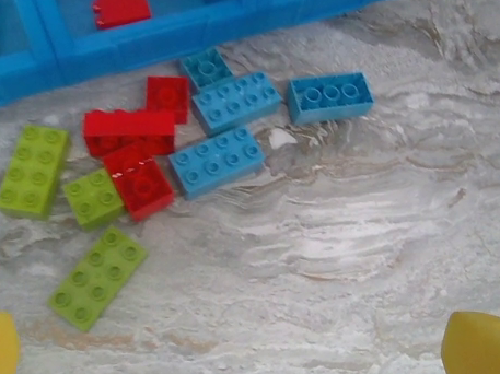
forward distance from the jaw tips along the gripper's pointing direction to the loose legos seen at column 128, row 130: 21.5 centimeters
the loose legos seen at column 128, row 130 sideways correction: 7.0 centimeters to the left
